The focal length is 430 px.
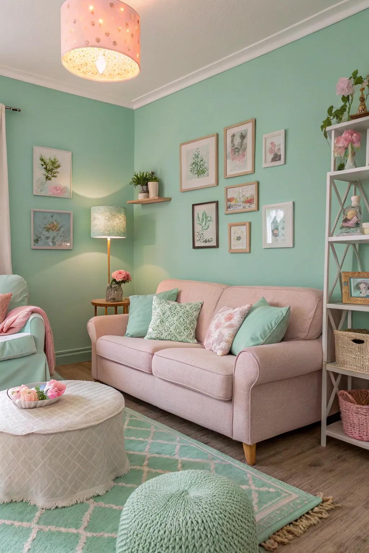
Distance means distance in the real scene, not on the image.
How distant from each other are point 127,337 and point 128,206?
6.02 ft

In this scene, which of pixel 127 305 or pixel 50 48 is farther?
pixel 127 305

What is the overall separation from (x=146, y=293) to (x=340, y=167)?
2.69 m

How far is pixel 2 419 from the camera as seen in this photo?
1974 millimetres

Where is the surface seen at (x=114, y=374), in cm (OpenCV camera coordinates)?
(-56, 79, 342)

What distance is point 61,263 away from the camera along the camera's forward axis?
436 centimetres

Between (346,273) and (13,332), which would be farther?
(13,332)

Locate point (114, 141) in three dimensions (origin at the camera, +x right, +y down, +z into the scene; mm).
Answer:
(-774, -1483, 4703)

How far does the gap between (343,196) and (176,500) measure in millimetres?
2188

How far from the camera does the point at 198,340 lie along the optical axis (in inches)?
135

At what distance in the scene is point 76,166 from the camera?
442cm

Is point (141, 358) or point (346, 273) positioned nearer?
point (346, 273)

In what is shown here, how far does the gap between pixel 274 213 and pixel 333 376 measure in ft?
4.31

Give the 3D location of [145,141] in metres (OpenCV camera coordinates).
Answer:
(-0.43, -1.49, 4.71)

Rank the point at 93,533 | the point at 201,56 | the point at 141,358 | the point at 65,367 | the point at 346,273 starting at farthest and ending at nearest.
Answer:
the point at 65,367 → the point at 201,56 → the point at 141,358 → the point at 346,273 → the point at 93,533

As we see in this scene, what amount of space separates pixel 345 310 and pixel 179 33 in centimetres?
236

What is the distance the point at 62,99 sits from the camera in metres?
4.29

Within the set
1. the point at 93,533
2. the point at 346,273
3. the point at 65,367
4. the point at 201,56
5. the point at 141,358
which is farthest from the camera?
the point at 65,367

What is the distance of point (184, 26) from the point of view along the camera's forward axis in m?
3.11

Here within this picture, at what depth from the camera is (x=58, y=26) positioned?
10.3 ft

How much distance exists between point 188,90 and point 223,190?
44.2 inches

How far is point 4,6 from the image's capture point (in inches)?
114

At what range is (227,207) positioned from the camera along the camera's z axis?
12.3 ft
